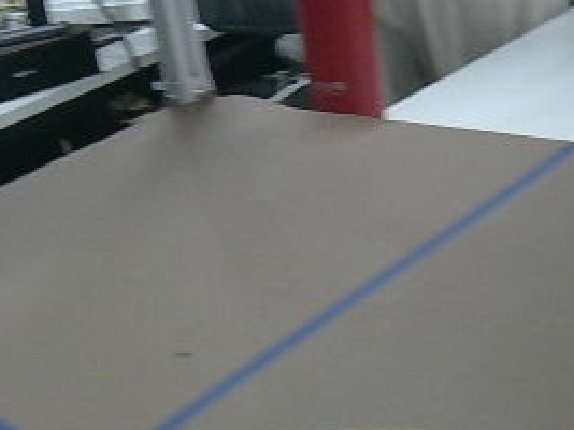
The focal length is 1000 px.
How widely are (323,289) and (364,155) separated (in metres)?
0.216

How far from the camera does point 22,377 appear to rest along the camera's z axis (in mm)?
531

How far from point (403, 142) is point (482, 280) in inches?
9.61

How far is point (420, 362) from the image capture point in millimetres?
476

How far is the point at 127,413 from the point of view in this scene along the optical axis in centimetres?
47.8

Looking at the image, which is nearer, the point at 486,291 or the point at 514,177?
the point at 486,291

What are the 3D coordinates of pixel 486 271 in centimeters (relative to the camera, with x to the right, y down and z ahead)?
(11.0, 3.2, 54.9)

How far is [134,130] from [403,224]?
0.364 metres

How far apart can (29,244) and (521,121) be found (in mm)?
463

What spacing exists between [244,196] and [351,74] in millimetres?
182

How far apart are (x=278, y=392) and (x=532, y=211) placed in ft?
0.728

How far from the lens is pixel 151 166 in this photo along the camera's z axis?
2.715 ft

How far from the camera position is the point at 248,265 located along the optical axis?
0.614m

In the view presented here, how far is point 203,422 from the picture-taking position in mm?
461

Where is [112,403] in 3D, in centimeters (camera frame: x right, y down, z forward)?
(-8.7, 9.4, 49.1)

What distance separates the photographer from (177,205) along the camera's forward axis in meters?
0.739

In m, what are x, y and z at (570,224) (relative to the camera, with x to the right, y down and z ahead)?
(0.165, 0.006, 0.583)

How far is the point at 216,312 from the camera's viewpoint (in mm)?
559

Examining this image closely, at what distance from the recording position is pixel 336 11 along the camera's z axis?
0.833 m
